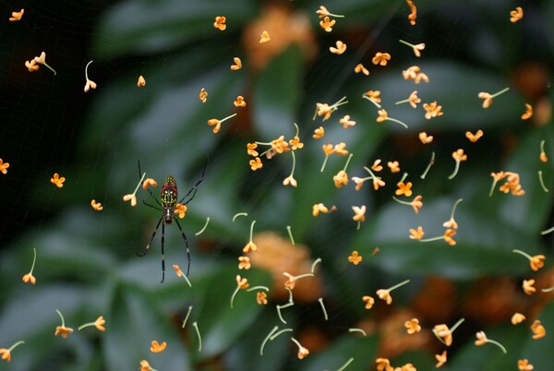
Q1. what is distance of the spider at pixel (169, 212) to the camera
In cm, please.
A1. 50.6 centimeters

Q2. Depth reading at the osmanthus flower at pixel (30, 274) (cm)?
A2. 51.2 centimeters

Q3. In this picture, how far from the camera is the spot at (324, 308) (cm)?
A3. 52.4 centimeters

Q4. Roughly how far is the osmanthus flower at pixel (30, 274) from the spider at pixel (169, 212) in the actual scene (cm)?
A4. 8.0 centimeters

